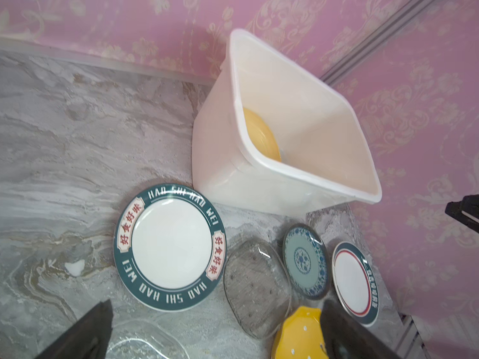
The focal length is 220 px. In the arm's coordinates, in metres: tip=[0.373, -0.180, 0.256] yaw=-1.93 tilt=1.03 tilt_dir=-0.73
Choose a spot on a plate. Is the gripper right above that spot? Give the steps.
Plate: at (170, 249)
Spot straight below the gripper: (119, 306)
Error right in the picture ~ 0.060 m
Error up in the picture ~ 0.075 m
Picture right, in the arm's axes = (cos(yaw), sin(yaw)) = (cos(-1.93), sin(-1.93)) = (-0.352, -0.936)
Picture up, in the arm's axes = (-sin(yaw), cos(yaw)) = (0.936, -0.352)
Move = error right * picture right + error up * picture up = 0.060 * (-0.352, -0.936) + 0.075 * (0.936, -0.352) = (0.049, -0.083) m
Target = tip + move = (0.373, -0.180) + (0.049, -0.083) = (0.422, -0.263) m
Length of the move = sqrt(0.049**2 + (-0.083)**2) = 0.096 m
Lined up (within 0.02 m)? 0.096 >= 0.02, so no
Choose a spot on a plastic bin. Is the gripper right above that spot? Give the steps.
Plastic bin: at (307, 175)
Spot straight below the gripper: (119, 306)
Error right in the picture ~ 0.177 m
Error up in the picture ~ 0.146 m
Picture right, in the arm's axes = (cos(yaw), sin(yaw)) = (cos(-1.93), sin(-1.93)) = (-0.352, -0.936)
Picture up, in the arm's axes = (-sin(yaw), cos(yaw)) = (0.936, -0.352)
Move = error right * picture right + error up * picture up = 0.177 * (-0.352, -0.936) + 0.146 * (0.936, -0.352) = (0.074, -0.217) m
Target = tip + move = (0.373, -0.180) + (0.074, -0.217) = (0.447, -0.397) m
Length of the move = sqrt(0.074**2 + (-0.217)**2) = 0.229 m
Lined up (within 0.02 m)? 0.229 >= 0.02, so no
